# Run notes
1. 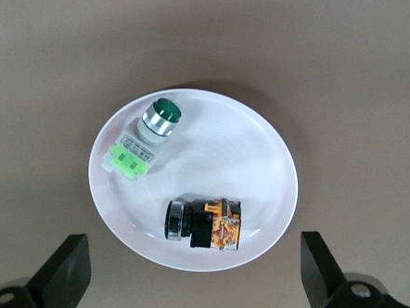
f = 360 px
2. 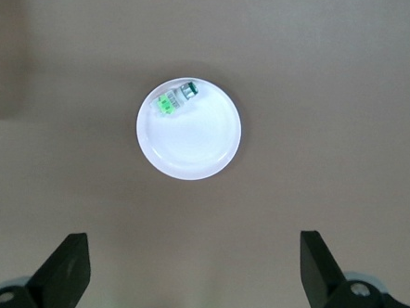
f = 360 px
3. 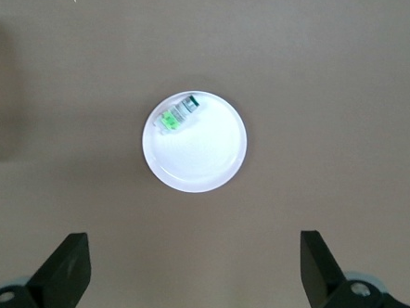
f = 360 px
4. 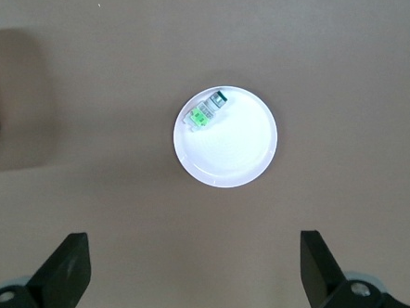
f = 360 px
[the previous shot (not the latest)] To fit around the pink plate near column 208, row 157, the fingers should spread 19 centimetres.
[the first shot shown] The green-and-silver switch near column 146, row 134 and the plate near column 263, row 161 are 10 centimetres apart.
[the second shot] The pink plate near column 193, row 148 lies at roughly 65 centimetres from the camera.
